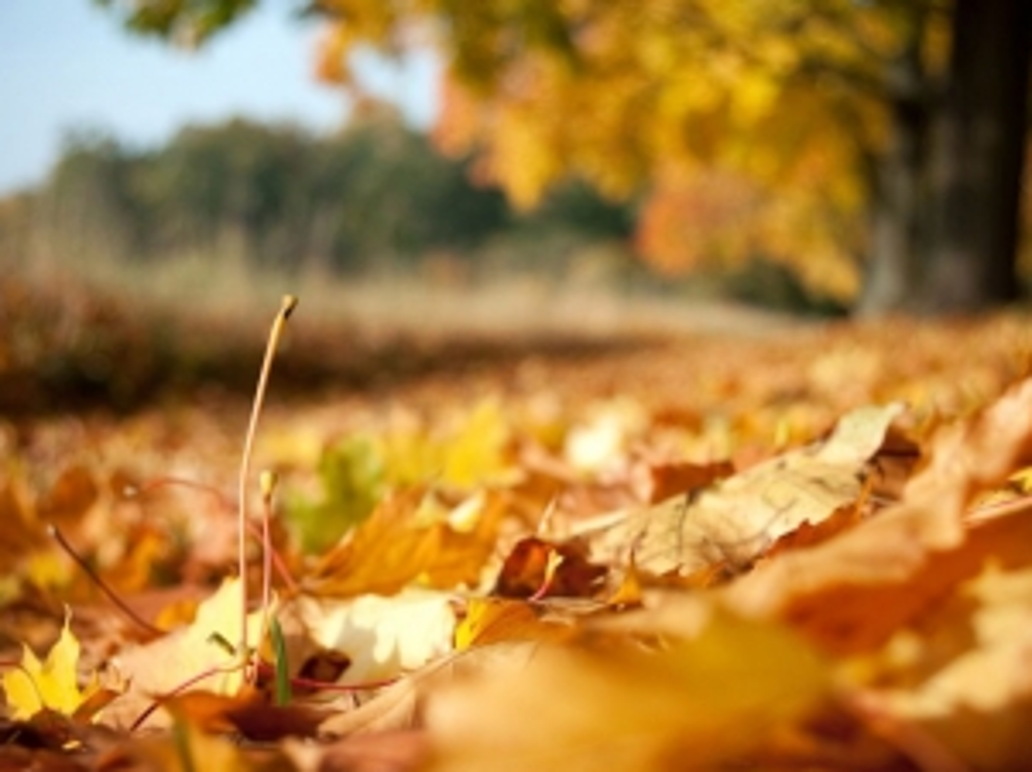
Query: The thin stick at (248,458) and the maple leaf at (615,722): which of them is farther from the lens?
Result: The thin stick
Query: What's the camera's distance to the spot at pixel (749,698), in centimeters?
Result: 33.1 cm
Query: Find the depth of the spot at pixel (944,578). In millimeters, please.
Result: 383 mm
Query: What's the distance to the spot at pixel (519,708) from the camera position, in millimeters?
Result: 334 mm
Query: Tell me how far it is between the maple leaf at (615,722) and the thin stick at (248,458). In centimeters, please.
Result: 22.3 cm
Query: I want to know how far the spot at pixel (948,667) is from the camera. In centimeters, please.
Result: 35.5 cm
